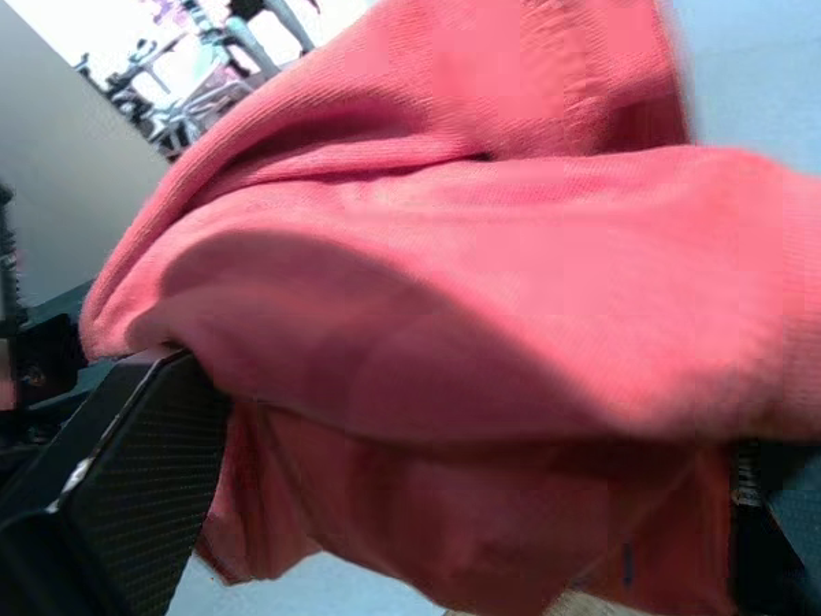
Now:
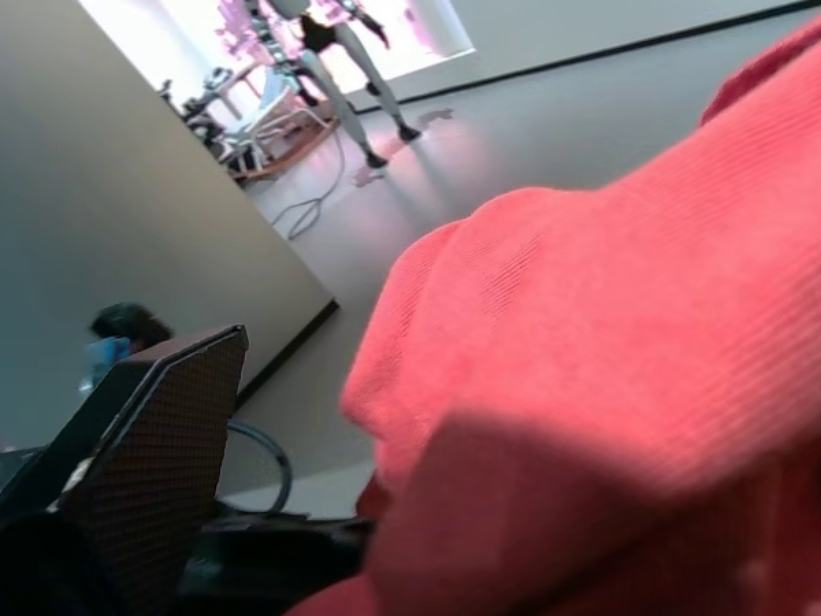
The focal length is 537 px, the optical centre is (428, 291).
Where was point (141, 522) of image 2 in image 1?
on the gripper
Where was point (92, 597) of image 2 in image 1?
on the gripper
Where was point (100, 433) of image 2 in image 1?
on the gripper
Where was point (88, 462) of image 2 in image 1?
on the gripper
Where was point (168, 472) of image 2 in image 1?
on the gripper
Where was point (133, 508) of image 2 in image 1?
on the gripper
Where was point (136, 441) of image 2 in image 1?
on the gripper
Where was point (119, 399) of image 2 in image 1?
on the gripper
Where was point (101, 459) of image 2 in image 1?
on the gripper
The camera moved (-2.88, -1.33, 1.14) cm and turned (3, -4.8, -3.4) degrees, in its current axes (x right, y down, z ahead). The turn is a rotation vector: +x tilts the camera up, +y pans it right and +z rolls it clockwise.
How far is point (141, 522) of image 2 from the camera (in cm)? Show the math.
In image 1: it moves with the camera, so can't triangulate
Depth ≈ 7.0 cm
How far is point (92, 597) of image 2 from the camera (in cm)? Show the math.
In image 1: it moves with the camera, so can't triangulate
Depth ≈ 6.3 cm
